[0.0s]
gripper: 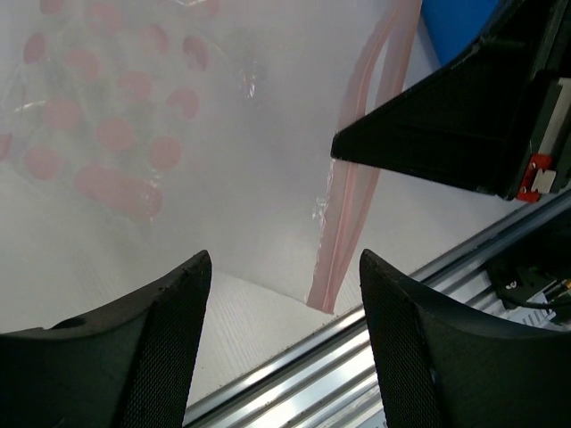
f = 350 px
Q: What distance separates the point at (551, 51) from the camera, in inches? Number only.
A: 5.5
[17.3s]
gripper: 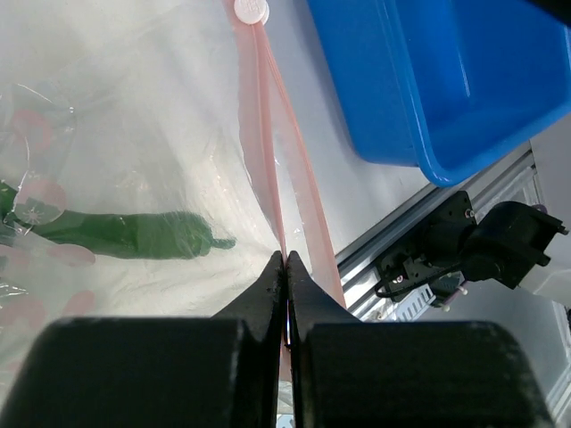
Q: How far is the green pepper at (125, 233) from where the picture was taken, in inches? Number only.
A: 12.0
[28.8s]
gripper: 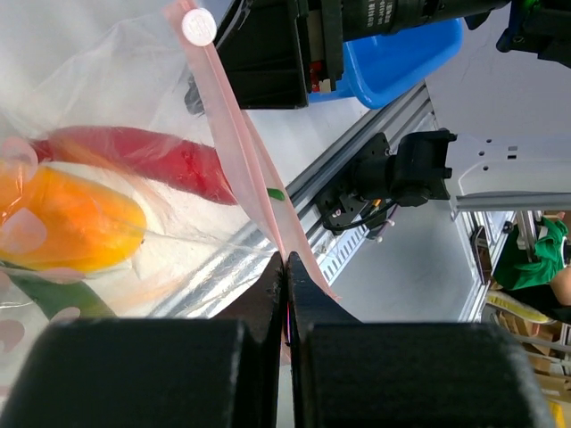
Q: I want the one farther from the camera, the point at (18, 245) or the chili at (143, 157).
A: chili at (143, 157)
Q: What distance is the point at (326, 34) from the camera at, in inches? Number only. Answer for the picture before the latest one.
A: 14.8
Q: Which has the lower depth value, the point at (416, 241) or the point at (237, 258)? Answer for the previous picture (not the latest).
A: point at (237, 258)
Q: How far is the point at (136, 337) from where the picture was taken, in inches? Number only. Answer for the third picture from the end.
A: 3.0
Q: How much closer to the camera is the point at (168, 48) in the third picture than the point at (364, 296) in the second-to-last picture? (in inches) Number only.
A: 4.7
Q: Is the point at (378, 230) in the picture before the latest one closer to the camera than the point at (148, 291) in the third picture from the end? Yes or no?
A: no
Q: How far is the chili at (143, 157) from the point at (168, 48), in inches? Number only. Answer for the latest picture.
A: 4.3
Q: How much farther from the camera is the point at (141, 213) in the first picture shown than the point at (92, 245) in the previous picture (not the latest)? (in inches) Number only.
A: 1.9
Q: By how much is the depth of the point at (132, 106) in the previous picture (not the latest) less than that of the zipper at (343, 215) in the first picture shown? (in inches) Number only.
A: 3.8
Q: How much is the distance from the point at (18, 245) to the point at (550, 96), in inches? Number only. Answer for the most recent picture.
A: 29.7
